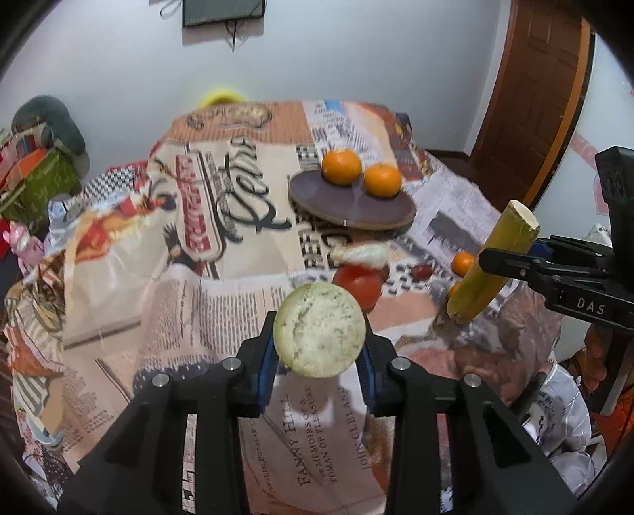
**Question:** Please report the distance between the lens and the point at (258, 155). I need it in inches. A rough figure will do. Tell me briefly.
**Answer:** The range from the camera to the point at (258, 155) is 17 in.

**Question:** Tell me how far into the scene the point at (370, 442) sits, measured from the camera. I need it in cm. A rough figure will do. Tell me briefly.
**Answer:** The camera sees the point at (370, 442) at a depth of 15 cm.

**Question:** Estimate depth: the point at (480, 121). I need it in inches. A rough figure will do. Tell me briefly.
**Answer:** The estimated depth of the point at (480, 121) from the camera is 62 in.

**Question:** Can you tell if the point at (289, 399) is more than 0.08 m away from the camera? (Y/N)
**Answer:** Y

